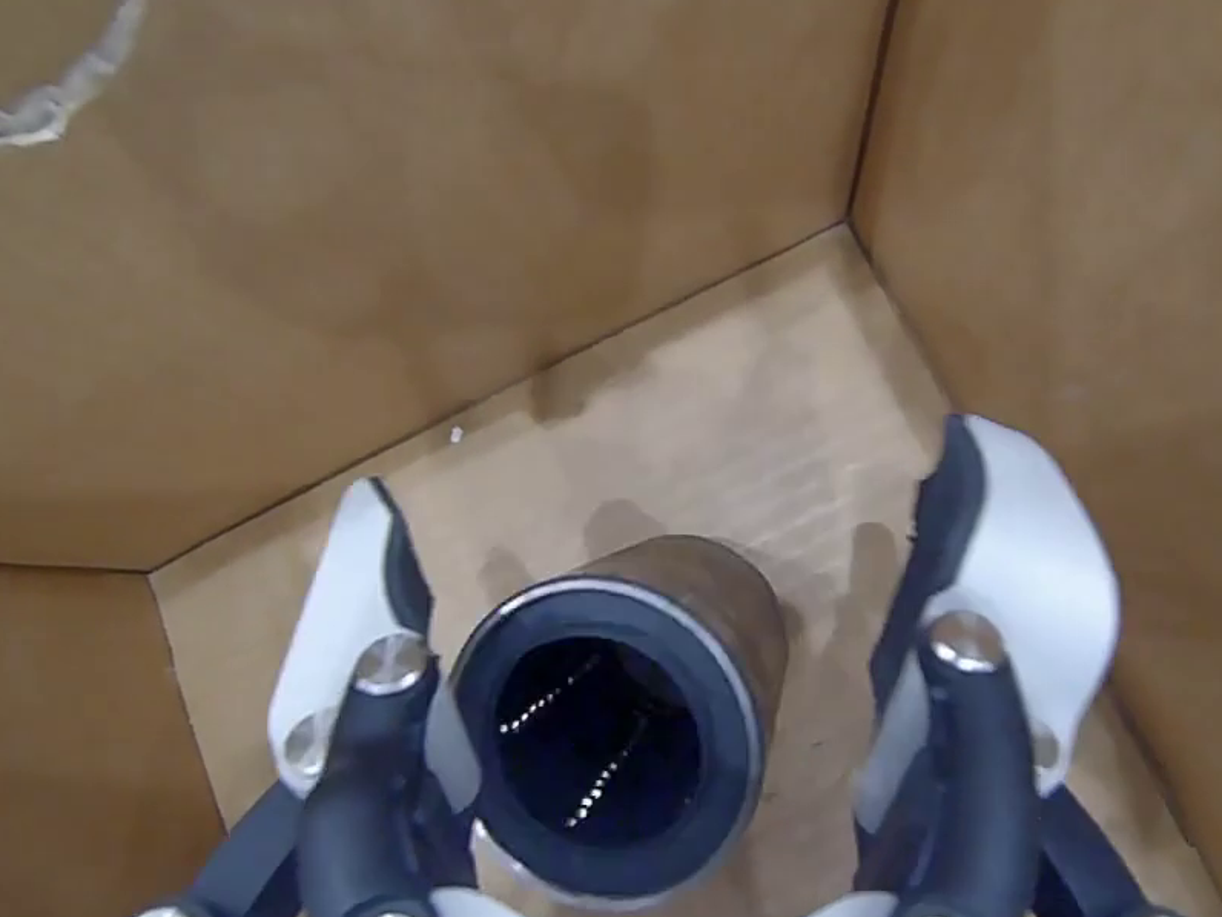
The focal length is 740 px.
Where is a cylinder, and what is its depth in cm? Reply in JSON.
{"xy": [670, 641], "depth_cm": 9.8}
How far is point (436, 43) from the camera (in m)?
0.087
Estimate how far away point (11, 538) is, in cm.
14.5
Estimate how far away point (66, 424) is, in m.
0.120
